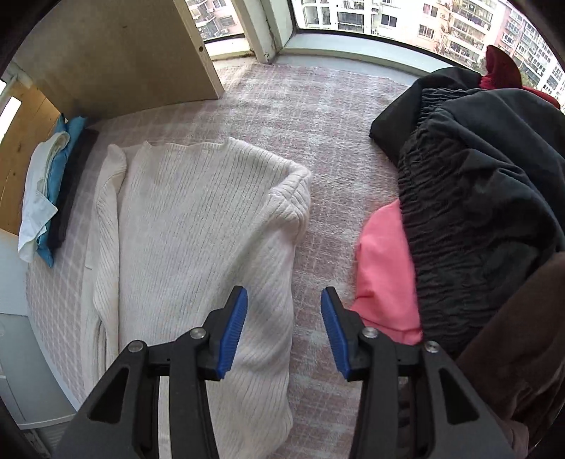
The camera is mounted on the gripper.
i need the depth for point 156,295
Report lengths in centimetres. Digits only. 17
Based on this photo, what's the distance between point 159,195 and the sweater at 198,230 (centimetres)? Digits only. 7
Which has more distance from the camera: point 297,337 or the blanket at 318,117? blanket at 318,117
What's the depth of the sweater at 198,230 in this frame (centimetres)? Digits only. 17
Judging by depth only, is point 333,415 nearer to the viewer than point 158,224? Answer yes or no. Yes
